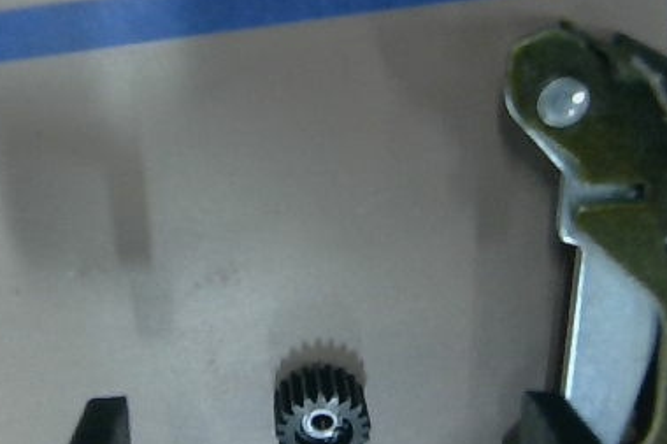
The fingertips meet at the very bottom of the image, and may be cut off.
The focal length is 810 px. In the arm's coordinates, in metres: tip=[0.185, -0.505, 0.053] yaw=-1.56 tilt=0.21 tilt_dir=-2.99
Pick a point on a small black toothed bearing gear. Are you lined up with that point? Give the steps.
Small black toothed bearing gear: pixel (322, 425)
Spot straight below the gripper: (310, 346)
Error right in the picture ≈ 0.002 m
Error up in the picture ≈ -0.017 m
Picture right, in the arm's axes = (cos(yaw), sin(yaw)) = (cos(-1.56), sin(-1.56)) = (0.011, -1.000)
Picture up, in the arm's axes = (-sin(yaw), cos(yaw)) = (1.000, 0.011)
Move = error right × picture right + error up × picture up = 0.002 × (0.011, -1.000) + (-0.017) × (1.000, 0.011) = (-0.017, -0.002) m
Target = tip + move = (0.185, -0.505) + (-0.017, -0.002) = (0.168, -0.507) m
Length of the move = √((-0.017)² + (-0.002)²) = 0.017 m
Lined up (within 0.02 m)? 0.017 < 0.02, so yes
